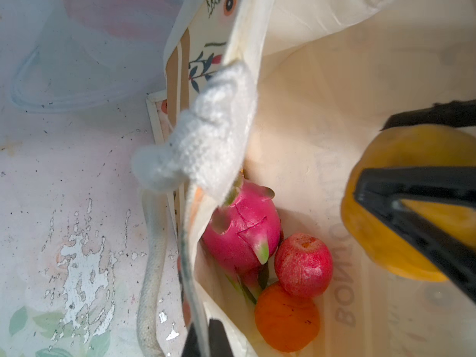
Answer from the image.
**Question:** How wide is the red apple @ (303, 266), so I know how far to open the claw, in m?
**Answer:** 0.052

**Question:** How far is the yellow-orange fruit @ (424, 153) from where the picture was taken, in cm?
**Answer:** 10.8

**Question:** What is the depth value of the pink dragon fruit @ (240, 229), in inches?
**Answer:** 8.9

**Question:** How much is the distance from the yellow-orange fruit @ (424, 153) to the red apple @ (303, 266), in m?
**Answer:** 0.152

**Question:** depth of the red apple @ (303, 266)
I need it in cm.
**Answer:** 23.4

